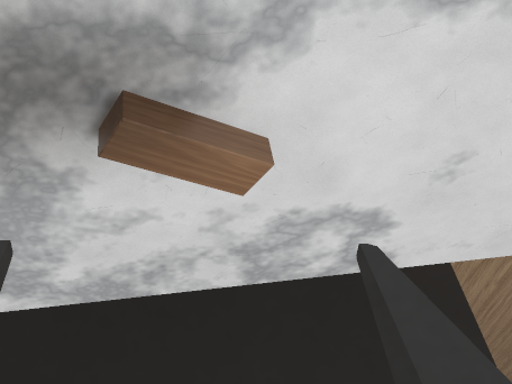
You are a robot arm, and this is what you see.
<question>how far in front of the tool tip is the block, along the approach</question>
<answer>92 mm</answer>
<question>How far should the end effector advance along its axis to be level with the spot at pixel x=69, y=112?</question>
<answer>103 mm</answer>
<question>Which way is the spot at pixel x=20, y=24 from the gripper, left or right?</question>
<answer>Left</answer>
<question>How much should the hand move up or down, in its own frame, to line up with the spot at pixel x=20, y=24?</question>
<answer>Up: 29 mm</answer>
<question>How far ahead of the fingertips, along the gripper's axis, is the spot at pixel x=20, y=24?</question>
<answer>89 mm</answer>
